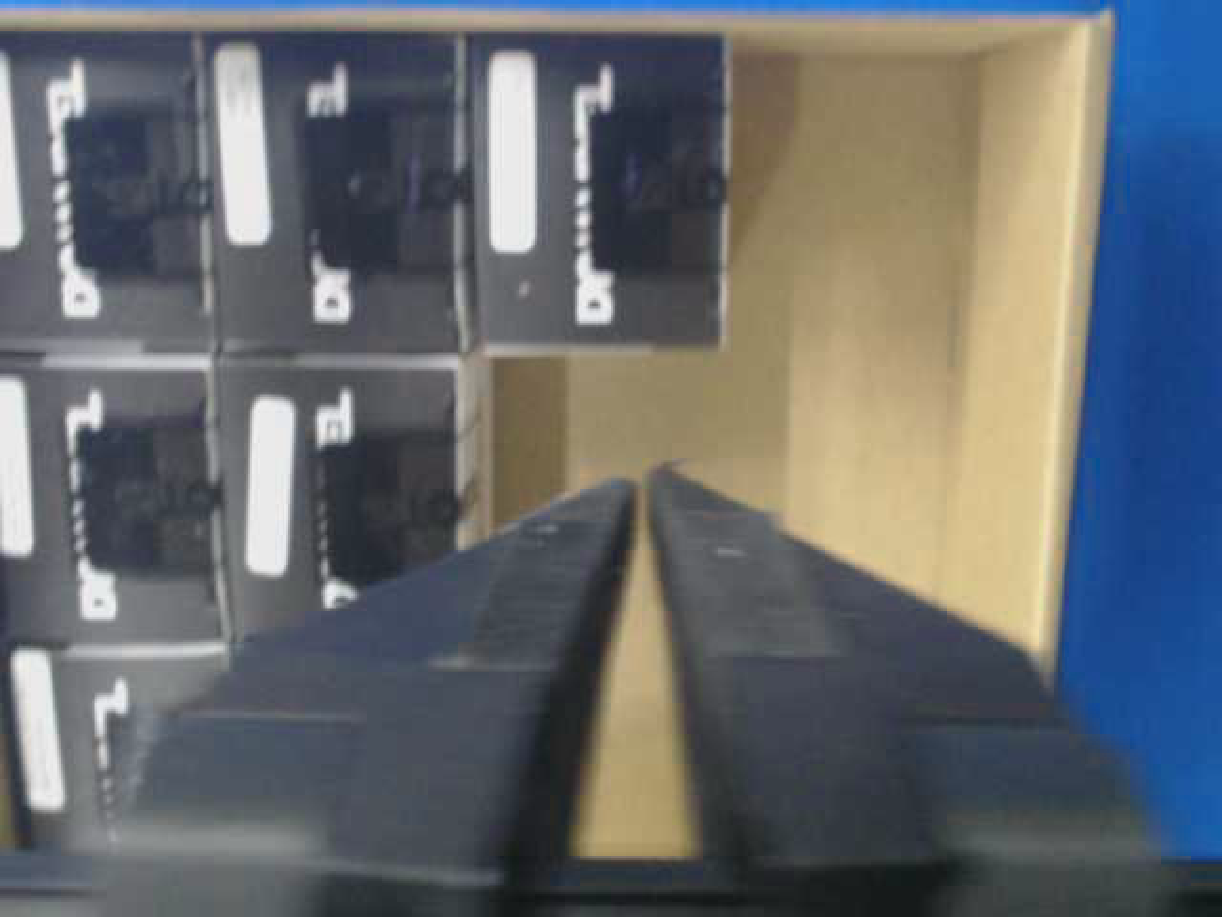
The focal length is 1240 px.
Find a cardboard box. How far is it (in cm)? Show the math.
Position in the image: (107, 469)
Endpoints: (111, 362), (111, 642)
Size in the image = 642 − 362 = 280 px
Physical size ≈ 5.9 cm
Distance = focal length × physical size ÷ size in the image = 1240 × 5.9 ÷ 280 = 26.1 cm
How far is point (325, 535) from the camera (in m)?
0.254
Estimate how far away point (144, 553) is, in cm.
25.5
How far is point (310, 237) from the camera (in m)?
0.239
